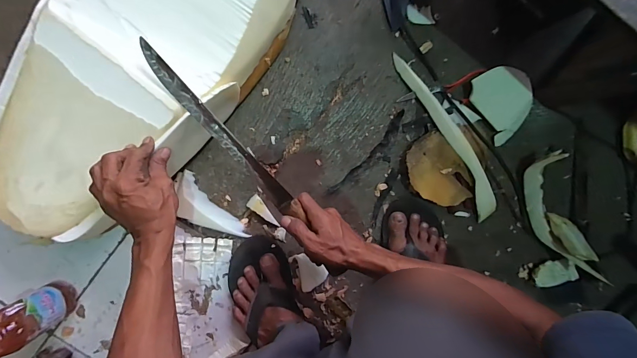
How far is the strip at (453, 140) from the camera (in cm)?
57.9
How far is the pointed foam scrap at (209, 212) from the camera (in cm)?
59.4
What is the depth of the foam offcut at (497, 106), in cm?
57.5
